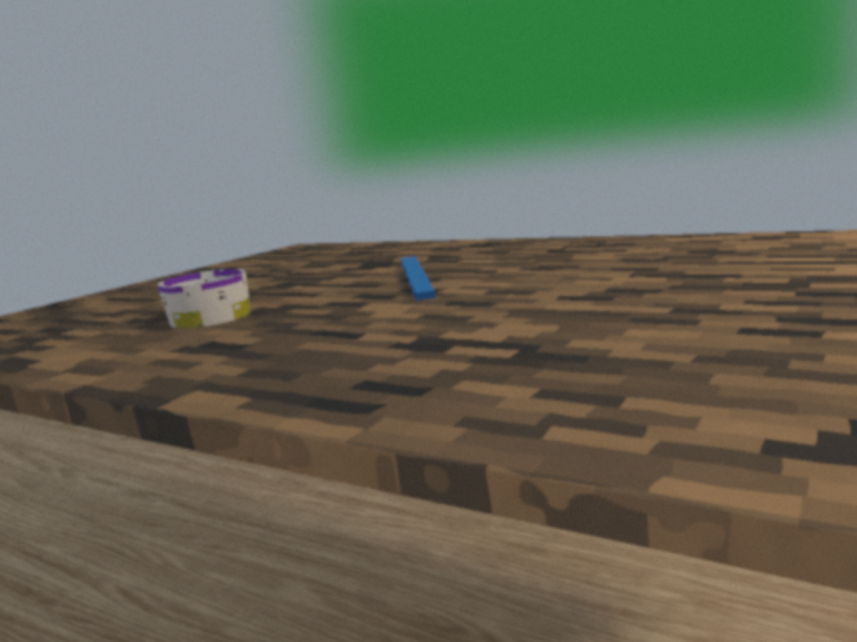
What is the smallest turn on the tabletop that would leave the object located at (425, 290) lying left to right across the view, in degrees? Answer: 84
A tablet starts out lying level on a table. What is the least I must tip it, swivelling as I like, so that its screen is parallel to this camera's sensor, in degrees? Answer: 76
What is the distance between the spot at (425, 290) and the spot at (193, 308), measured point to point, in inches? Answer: 10.1
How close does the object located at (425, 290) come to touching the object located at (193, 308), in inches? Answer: 7.6
